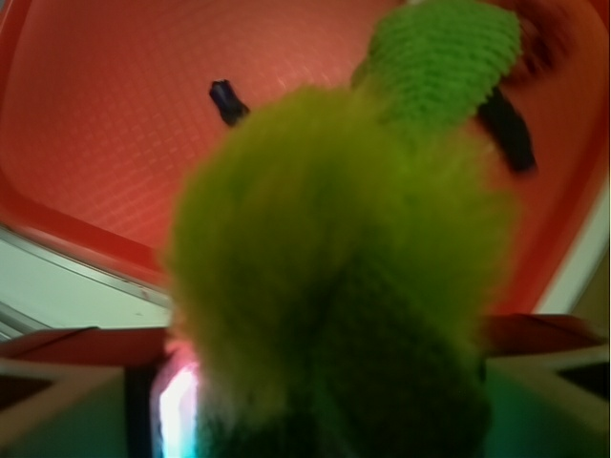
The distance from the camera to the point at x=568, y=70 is 7.5 inches.
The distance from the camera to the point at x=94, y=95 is 8.1 inches.
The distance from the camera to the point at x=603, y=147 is 7.8 inches.
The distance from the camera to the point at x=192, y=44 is 7.7 inches.
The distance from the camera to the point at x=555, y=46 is 7.3 inches.
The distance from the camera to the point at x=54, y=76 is 8.0 inches.
